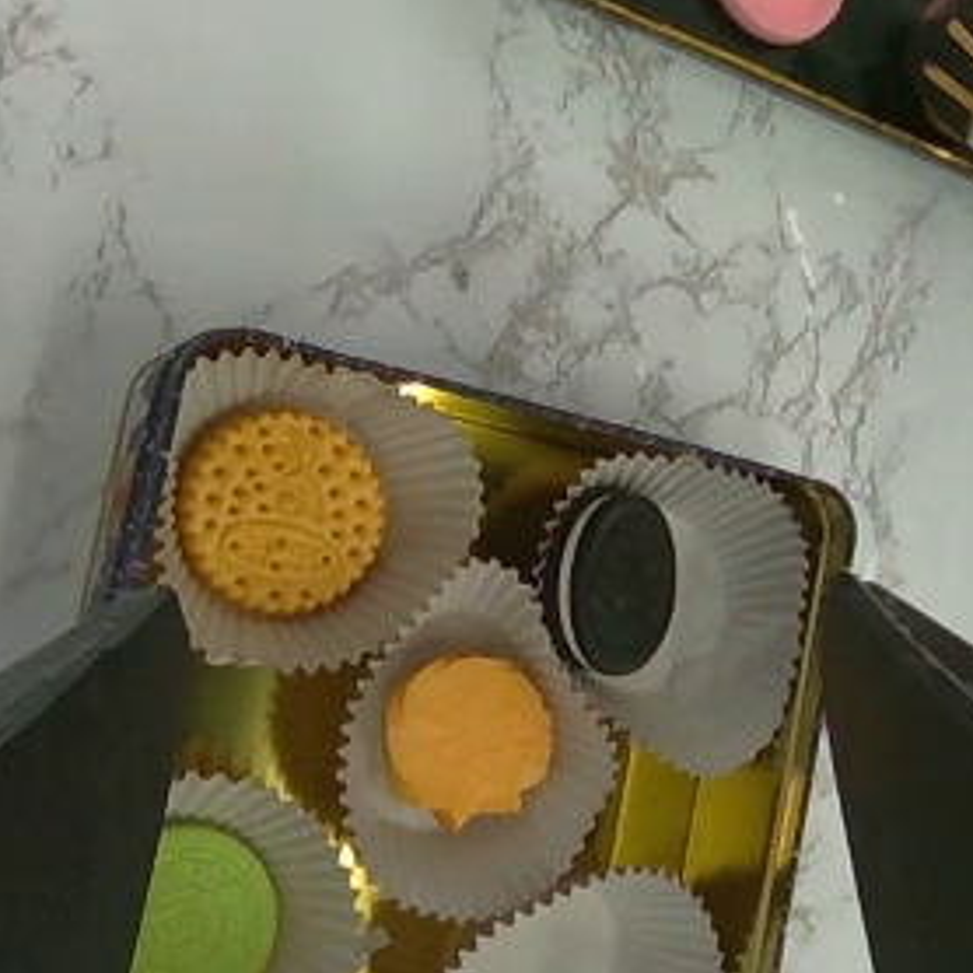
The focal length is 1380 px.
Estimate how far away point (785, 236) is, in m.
0.398
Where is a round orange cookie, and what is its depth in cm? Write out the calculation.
Position in the image: (463, 726)
Endpoints: (386, 742), (551, 742)
Size in the image = 551 - 386 = 165 px
True size ≈ 4.0 cm
Depth = focal length · true size / size in the image = 1380 · 4.0 / 165 = 33.5 cm
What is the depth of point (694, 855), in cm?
34.5
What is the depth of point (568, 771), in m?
0.330
